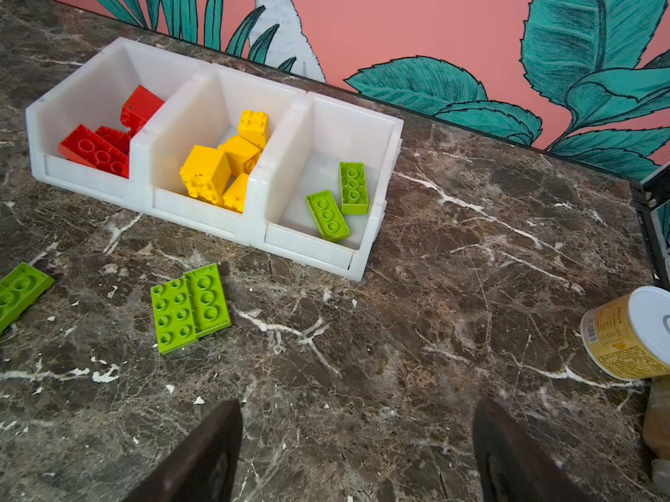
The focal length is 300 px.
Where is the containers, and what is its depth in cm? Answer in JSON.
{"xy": [143, 152], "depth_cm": 29.2}
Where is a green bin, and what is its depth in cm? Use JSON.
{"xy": [315, 246], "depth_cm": 30.3}
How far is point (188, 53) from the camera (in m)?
0.497
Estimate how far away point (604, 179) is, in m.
0.469
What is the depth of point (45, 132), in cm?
30.9
